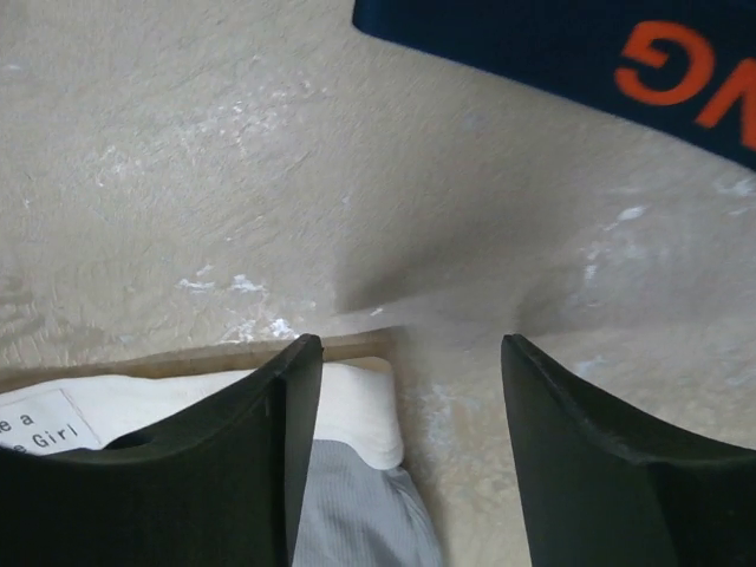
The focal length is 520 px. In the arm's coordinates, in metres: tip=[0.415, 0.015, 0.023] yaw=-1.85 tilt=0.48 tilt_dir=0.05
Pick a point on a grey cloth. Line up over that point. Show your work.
Grey cloth: pixel (364, 516)
Going straight down, the gripper lands at: (417, 326)
Offset right in the picture ~ -0.021 m
Offset up in the picture ~ -0.088 m
Picture right, in the arm's axes = (cos(yaw), sin(yaw)) = (cos(-1.85), sin(-1.85)) = (-0.276, -0.961)
Picture up, in the arm's axes = (-sin(yaw), cos(yaw)) = (0.961, -0.276)
Move = offset right * picture right + offset up * picture up = -0.021 * (-0.276, -0.961) + (-0.088) * (0.961, -0.276) = (-0.079, 0.044) m
Target = tip + move = (0.415, 0.015) + (-0.079, 0.044) = (0.336, 0.059) m
Length of the move = sqrt((-0.079)**2 + 0.044**2) = 0.090 m
Lined up already (within 0.02 m)? 0.090 >= 0.02, so no
